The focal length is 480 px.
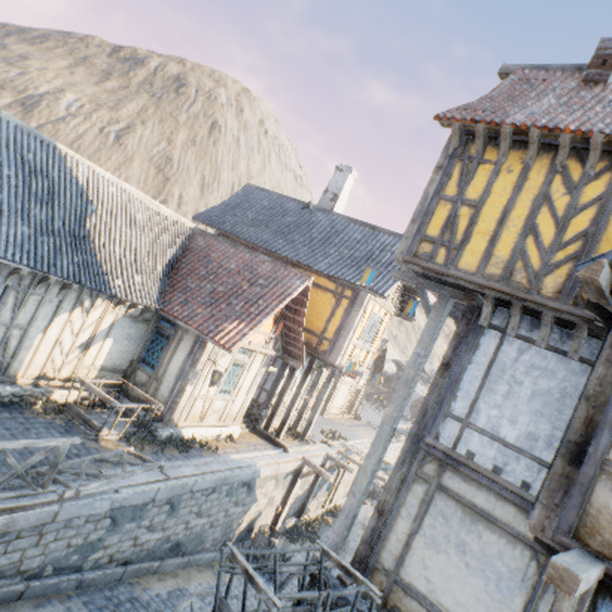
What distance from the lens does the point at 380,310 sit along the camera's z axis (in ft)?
65.9

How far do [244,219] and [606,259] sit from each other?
17.8 meters

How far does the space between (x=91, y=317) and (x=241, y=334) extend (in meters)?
4.24

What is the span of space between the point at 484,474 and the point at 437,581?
197cm

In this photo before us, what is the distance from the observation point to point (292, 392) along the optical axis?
21242 millimetres

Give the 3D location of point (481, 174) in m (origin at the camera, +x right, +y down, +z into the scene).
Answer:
(3.40, -2.57, 9.20)

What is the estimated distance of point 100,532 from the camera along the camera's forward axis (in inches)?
410

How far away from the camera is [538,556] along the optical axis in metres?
7.67

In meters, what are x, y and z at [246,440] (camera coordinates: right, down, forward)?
(-2.25, 4.95, 18.07)

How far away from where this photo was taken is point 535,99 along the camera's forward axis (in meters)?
9.81

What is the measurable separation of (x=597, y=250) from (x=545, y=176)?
168cm

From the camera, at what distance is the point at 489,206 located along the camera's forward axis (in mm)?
8951

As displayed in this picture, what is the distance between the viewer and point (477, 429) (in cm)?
858

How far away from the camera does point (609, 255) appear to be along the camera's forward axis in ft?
18.4

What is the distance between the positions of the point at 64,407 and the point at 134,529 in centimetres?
365

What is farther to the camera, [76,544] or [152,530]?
[152,530]

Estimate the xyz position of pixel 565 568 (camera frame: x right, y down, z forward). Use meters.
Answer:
(2.21, 2.23, 4.24)

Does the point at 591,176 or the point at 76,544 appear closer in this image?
the point at 591,176

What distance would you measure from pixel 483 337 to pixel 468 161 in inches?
138

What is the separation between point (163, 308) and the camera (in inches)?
576

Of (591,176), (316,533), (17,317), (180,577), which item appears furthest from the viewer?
(316,533)

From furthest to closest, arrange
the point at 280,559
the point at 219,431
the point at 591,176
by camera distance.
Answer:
1. the point at 280,559
2. the point at 219,431
3. the point at 591,176

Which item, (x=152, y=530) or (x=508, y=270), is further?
(x=152, y=530)
